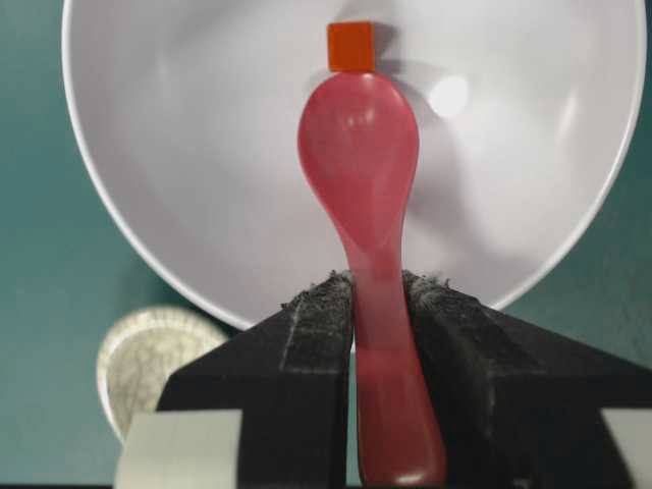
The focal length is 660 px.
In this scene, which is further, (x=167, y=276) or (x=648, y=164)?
(x=648, y=164)

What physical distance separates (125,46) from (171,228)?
56 millimetres

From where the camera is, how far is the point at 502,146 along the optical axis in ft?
0.68

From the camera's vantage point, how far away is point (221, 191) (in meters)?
0.22

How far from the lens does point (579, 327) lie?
10.08 inches

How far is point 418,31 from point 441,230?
0.222 feet

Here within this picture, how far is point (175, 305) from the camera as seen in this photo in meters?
0.28

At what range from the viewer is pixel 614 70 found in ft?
0.56

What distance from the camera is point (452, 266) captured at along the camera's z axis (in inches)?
8.00

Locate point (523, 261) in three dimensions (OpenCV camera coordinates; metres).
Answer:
(0.057, 0.002, 0.186)

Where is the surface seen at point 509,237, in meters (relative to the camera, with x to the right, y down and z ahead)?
(0.055, -0.005, 0.193)

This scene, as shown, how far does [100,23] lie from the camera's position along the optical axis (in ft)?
0.61

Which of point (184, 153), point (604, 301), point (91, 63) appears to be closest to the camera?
point (91, 63)

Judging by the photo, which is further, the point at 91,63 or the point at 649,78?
the point at 649,78

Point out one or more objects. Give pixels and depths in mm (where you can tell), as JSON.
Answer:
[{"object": "bowl", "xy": [184, 153], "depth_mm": 217}, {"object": "spoon", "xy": [359, 153]}, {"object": "red block", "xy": [351, 46], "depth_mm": 208}]

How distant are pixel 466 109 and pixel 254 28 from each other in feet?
0.25

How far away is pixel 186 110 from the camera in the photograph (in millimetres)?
218

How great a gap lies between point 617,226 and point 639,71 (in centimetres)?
9.1
